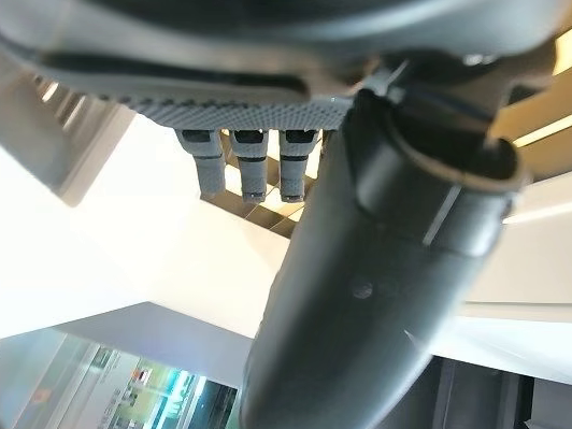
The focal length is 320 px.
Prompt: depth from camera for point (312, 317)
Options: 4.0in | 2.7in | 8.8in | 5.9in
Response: 2.7in

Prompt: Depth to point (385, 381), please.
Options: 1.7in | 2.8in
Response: 2.8in

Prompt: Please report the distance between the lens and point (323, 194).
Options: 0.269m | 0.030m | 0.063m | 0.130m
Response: 0.063m

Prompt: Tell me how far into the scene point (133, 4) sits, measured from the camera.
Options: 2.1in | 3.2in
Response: 2.1in

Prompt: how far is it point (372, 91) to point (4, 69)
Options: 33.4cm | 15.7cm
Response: 15.7cm

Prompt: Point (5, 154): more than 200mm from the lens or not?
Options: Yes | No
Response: No

